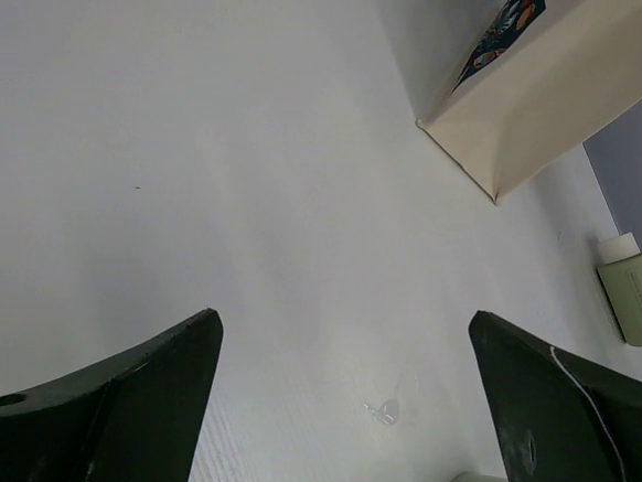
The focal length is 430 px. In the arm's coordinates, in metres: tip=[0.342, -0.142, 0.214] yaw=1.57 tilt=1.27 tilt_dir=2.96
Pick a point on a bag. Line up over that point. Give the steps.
Bag: pixel (557, 66)
Going straight down, the gripper lands at: (207, 376)
Offset right in the picture ≈ 0.260 m
Offset up in the picture ≈ 0.301 m
Picture right, in the arm's axes = (cos(yaw), sin(yaw)) = (cos(1.57), sin(1.57)) = (0.001, 1.000)
Picture up, in the arm's axes = (-sin(yaw), cos(yaw)) = (-1.000, 0.001)
Move = offset right · picture right + offset up · picture up = 0.260 · (0.001, 1.000) + 0.301 · (-1.000, 0.001) = (-0.301, 0.260) m
Target = tip + move = (0.342, -0.142) + (-0.301, 0.260) = (0.041, 0.118) m
Distance to move = √((-0.301)² + 0.260²) = 0.398 m
Lined up already (within 0.02 m)? 0.398 ≥ 0.02, so no
